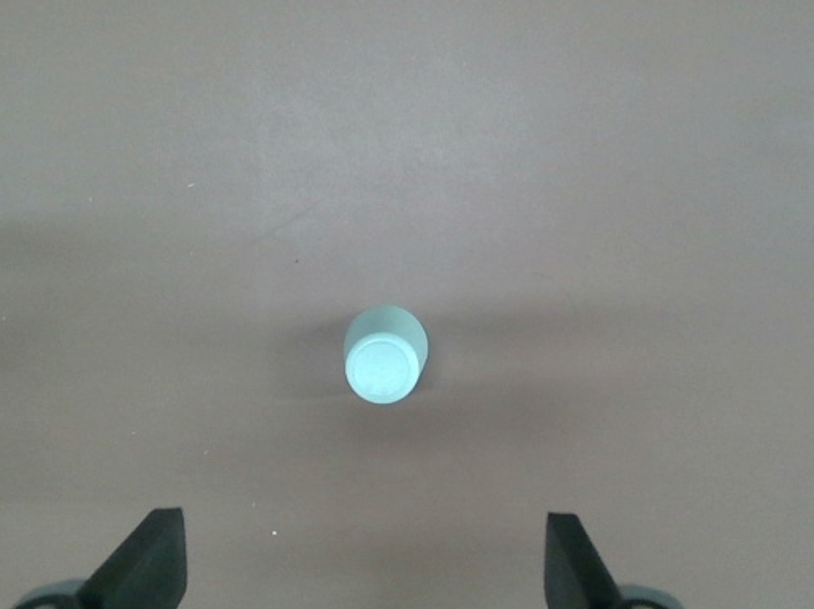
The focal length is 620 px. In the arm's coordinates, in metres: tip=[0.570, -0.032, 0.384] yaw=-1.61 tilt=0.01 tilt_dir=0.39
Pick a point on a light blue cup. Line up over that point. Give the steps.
Light blue cup: at (385, 337)
Spot straight below the gripper: (395, 339)
Gap right in the picture ≈ -0.008 m
Gap up in the picture ≈ 0.002 m
Picture right, in the arm's axes = (cos(yaw), sin(yaw)) = (cos(-1.61), sin(-1.61)) = (-0.039, -0.999)
Picture up, in the arm's axes = (-sin(yaw), cos(yaw)) = (0.999, -0.039)
Move = gap right × picture right + gap up × picture up = -0.008 × (-0.039, -0.999) + 0.002 × (0.999, -0.039) = (0.002, 0.008) m
New position = tip + move = (0.570, -0.032) + (0.002, 0.008) = (0.572, -0.024) m
Length of the move = √(0.002² + 0.008²) = 0.008 m
Already lined up (within 0.02 m)? 0.008 < 0.02, so yes
